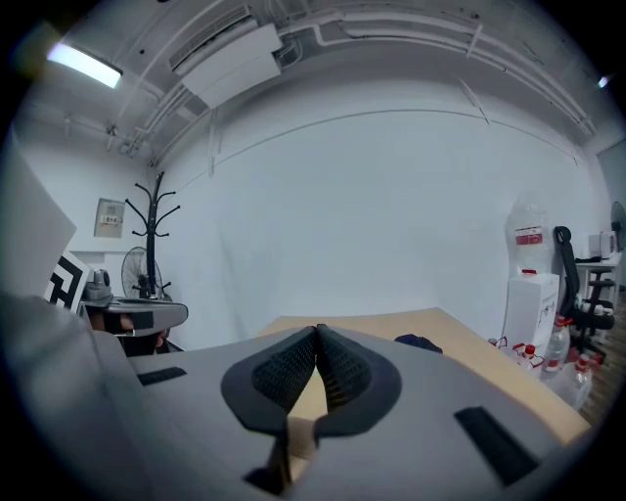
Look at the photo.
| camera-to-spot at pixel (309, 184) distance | 102.5 centimeters. |
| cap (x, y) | (421, 342) |
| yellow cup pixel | No yellow cup visible. |
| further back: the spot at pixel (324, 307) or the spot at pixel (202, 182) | The spot at pixel (202, 182). |
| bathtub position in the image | Not in the image. |
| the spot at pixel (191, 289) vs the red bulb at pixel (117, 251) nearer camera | Red bulb not found. |
